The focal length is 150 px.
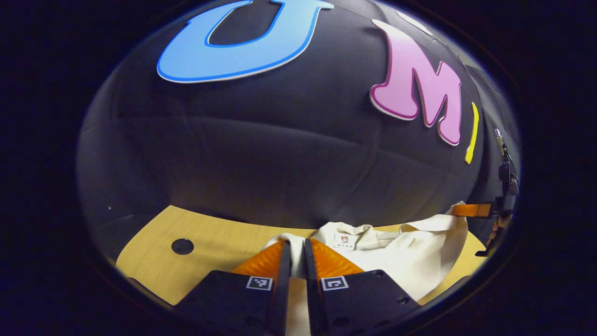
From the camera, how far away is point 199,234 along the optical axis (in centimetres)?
26.3

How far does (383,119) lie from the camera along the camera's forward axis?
210 millimetres

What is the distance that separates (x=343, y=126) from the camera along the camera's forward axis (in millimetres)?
216

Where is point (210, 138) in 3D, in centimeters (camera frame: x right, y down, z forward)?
(-14.3, -6.2, 20.8)

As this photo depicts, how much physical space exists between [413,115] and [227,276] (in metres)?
0.352

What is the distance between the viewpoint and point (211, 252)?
0.760ft

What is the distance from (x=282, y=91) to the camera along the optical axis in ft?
0.602

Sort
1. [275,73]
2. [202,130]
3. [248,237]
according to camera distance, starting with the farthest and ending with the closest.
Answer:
[248,237] > [202,130] > [275,73]

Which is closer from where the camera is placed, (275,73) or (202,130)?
(275,73)

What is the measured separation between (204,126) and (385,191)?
378 millimetres

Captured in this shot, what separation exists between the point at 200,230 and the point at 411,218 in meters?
0.596

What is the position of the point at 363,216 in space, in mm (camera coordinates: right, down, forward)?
(155, 121, 316)

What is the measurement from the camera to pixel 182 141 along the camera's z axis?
20.4 cm

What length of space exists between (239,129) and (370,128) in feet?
0.687

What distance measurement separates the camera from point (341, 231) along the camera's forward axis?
325mm

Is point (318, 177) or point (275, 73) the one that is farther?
point (318, 177)

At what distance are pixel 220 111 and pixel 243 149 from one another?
0.261ft

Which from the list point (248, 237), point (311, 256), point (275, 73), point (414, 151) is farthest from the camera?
point (248, 237)

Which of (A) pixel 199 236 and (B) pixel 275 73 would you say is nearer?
(B) pixel 275 73

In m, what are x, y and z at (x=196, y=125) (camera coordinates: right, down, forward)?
(-0.168, -0.086, 0.193)

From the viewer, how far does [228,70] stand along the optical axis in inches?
5.67

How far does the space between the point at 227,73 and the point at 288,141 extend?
0.497 feet

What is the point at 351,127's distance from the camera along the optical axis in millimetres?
218
